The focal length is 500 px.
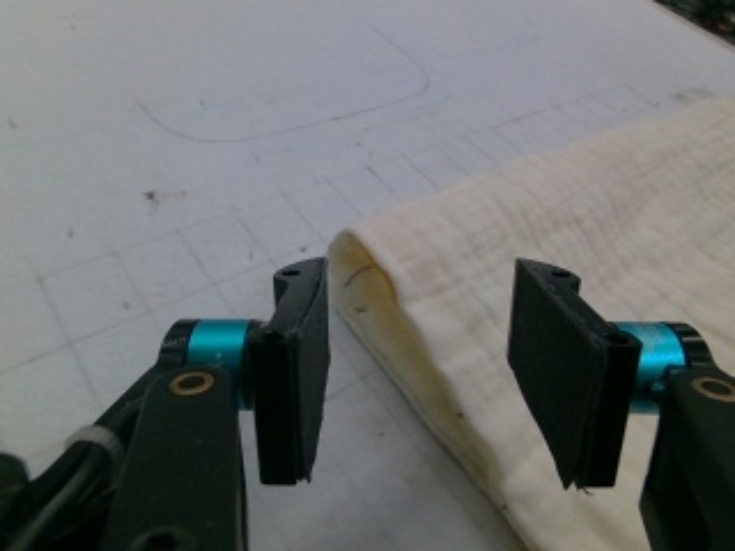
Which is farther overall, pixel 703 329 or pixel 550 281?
pixel 703 329

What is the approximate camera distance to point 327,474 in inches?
4.79

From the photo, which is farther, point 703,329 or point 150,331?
point 703,329

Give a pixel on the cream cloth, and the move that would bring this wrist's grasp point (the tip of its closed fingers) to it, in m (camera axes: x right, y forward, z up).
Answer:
[621,230], offset (0.099, 0.099, 0.027)

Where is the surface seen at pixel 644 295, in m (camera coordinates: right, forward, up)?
(0.107, 0.191, -0.008)

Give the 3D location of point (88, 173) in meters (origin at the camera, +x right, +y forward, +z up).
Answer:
(-0.092, 0.165, 0.034)

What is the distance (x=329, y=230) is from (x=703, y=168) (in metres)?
0.22

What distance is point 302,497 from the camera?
0.12m

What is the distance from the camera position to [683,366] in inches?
2.96

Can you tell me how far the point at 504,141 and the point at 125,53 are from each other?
174 millimetres

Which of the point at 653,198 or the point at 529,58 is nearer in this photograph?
the point at 653,198

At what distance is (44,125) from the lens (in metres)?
0.17

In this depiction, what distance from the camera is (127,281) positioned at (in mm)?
143

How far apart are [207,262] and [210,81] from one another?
0.10 m

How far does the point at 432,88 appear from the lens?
0.26 metres

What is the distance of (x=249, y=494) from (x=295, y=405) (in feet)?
0.18

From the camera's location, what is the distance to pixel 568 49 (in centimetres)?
33.6

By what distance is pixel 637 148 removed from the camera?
0.25 meters
